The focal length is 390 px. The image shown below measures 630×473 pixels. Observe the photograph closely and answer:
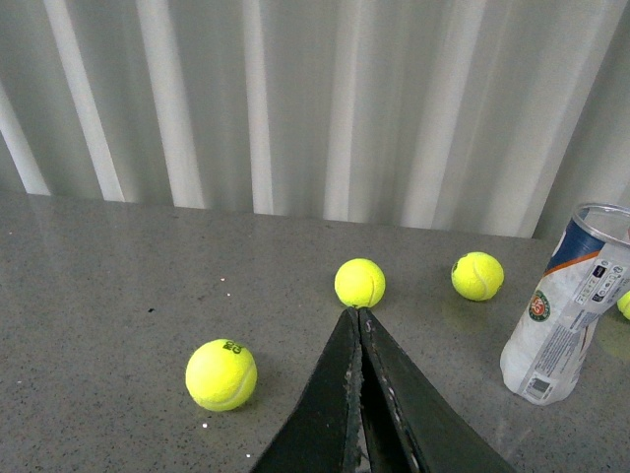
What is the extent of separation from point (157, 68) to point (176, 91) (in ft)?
0.137

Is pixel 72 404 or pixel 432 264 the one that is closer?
pixel 72 404

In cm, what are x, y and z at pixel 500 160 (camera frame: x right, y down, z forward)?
(31.7, -14.0, 66.7)

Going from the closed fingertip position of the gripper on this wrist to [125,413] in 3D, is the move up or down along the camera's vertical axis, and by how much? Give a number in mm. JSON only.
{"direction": "down", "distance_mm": 143}

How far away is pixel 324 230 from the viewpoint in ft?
2.326

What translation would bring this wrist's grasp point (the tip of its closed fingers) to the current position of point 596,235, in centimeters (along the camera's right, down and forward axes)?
(21.6, -2.7, 20.9)

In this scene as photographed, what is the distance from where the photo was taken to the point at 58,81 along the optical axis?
26.12 inches

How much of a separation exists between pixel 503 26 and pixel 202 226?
0.563 metres

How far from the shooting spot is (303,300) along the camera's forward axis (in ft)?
1.760

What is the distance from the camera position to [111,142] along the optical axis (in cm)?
69.2

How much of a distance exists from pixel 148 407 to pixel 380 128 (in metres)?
0.517

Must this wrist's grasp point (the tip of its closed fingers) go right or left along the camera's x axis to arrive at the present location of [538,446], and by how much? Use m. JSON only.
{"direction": "right", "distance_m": 0.205}

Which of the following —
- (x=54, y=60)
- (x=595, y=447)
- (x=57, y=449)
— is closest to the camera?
(x=57, y=449)

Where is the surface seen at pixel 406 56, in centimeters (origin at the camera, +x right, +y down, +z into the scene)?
(13.9, -28.1, 59.2)

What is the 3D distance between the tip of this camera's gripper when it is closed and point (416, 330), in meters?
0.425

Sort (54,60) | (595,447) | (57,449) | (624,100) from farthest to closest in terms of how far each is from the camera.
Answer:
(54,60)
(624,100)
(595,447)
(57,449)

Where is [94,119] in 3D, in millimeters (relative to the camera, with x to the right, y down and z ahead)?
(-375, -209, 664)

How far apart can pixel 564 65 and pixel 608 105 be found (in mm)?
110

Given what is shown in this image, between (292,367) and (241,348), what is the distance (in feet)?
0.262

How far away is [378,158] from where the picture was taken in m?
0.677

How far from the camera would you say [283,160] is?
27.11 inches

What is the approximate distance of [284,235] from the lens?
2.252ft

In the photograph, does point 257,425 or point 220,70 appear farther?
point 220,70

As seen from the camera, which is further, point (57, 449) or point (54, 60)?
point (54, 60)

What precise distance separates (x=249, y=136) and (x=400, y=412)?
662mm

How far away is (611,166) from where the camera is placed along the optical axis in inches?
24.96

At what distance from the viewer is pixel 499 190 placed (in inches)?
27.13
